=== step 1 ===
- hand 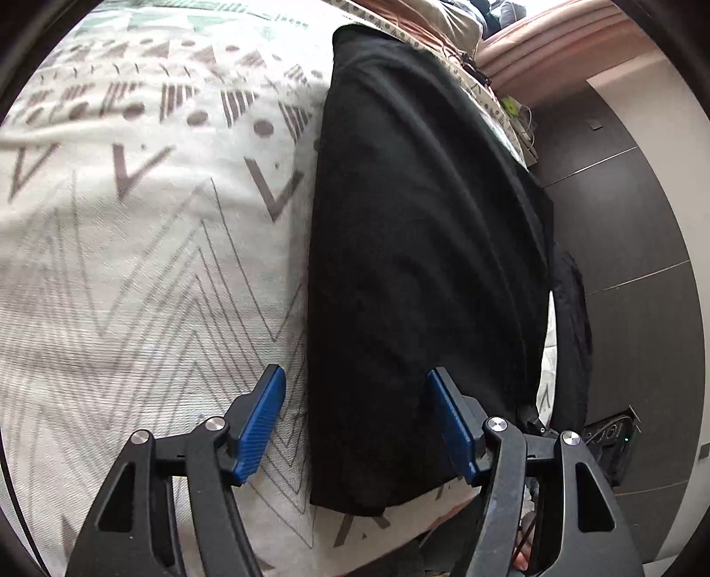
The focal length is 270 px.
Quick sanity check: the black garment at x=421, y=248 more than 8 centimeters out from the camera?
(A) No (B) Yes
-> (B)
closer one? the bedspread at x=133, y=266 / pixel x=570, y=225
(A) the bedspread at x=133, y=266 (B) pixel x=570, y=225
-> (A)
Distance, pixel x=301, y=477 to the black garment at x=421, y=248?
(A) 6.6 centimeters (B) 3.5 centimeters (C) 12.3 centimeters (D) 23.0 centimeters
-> (C)
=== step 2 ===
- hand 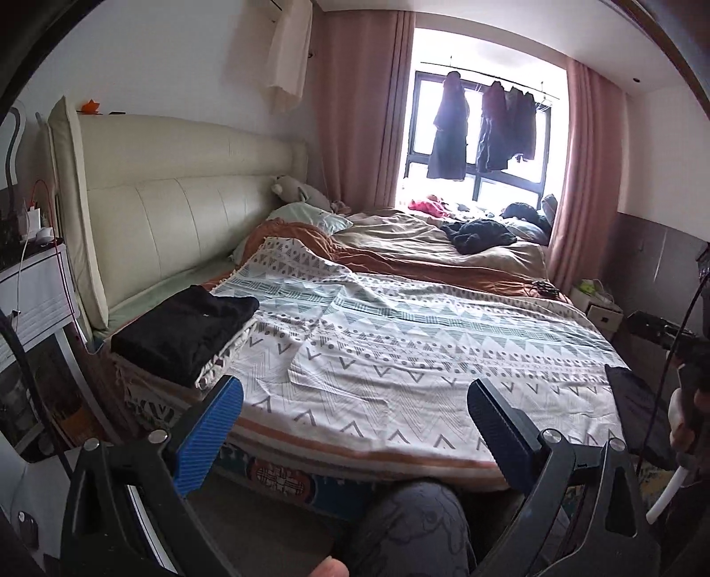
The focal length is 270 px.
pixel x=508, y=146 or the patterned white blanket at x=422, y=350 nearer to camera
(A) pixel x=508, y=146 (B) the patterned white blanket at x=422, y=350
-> (B)
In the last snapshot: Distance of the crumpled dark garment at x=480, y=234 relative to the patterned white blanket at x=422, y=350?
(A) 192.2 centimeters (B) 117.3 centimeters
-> (B)
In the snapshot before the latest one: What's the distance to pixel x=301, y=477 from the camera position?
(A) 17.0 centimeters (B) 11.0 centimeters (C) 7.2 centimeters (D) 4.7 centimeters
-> (B)
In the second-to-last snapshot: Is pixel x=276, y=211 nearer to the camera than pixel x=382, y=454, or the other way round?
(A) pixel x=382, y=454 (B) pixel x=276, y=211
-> (A)
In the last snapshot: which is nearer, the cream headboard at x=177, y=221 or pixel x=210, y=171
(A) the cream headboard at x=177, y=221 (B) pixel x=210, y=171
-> (A)
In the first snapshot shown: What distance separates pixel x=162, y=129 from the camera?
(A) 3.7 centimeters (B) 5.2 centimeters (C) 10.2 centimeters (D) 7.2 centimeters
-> (C)
